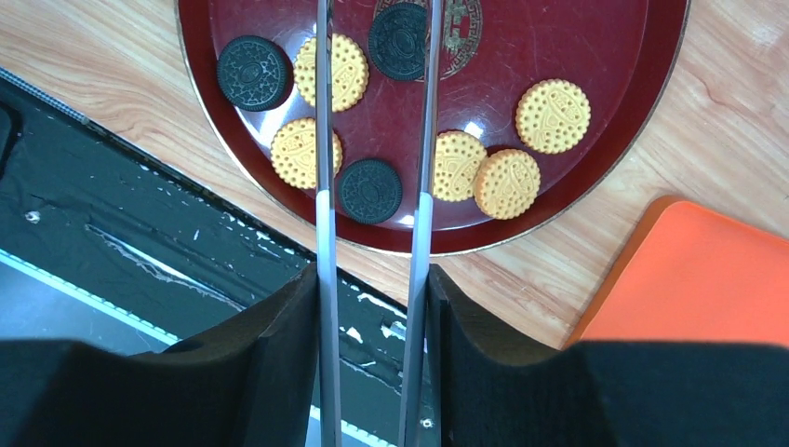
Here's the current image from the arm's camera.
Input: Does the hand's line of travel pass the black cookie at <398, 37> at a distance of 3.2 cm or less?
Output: yes
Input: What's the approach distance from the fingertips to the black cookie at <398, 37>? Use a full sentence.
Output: The fingertips would draw even with the black cookie at <398, 37> after a forward move of 16.8 cm.
